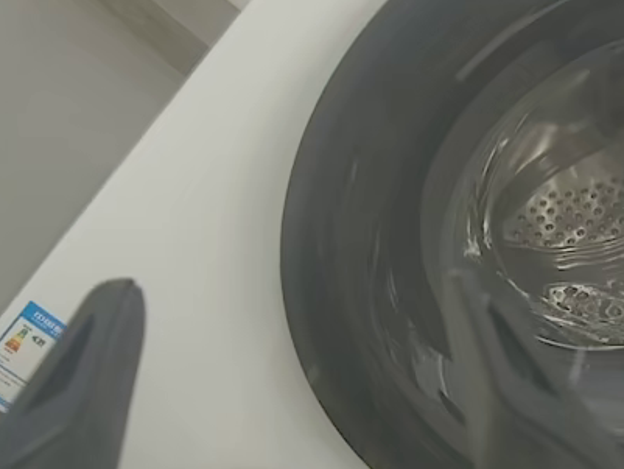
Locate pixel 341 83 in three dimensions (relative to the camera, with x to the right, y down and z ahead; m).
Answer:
(0.017, -0.084, 0.426)

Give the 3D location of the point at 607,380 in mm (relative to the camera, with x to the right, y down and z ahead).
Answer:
(220, 110, 570)

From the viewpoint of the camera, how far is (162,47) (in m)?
1.24

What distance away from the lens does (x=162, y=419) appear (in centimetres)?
59.6

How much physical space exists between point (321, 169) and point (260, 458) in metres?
0.27

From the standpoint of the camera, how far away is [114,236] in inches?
20.49

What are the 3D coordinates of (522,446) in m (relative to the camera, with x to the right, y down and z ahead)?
(0.022, 0.022, 0.079)

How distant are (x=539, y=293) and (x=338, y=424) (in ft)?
0.56

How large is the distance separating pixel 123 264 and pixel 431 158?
223 mm

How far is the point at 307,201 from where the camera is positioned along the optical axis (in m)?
0.46

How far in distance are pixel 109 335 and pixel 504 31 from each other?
36.5cm

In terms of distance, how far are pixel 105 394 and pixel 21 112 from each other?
92.0 cm

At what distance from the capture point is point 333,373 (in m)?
0.52

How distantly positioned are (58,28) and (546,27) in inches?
35.13

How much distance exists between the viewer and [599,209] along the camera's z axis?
51.1 cm

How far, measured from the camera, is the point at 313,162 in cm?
44.9

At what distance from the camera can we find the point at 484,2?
398 millimetres

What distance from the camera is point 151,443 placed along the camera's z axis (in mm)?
610
